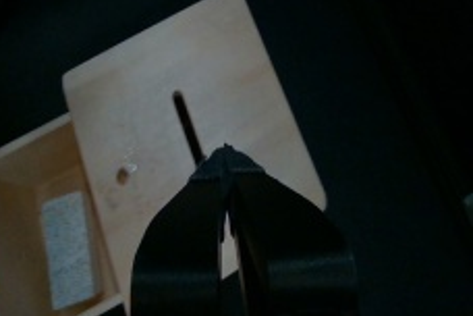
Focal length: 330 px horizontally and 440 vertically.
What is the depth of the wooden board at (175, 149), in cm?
22.8
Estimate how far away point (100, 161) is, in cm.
22.9
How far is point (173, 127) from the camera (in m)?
0.236
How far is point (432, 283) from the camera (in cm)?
32.6
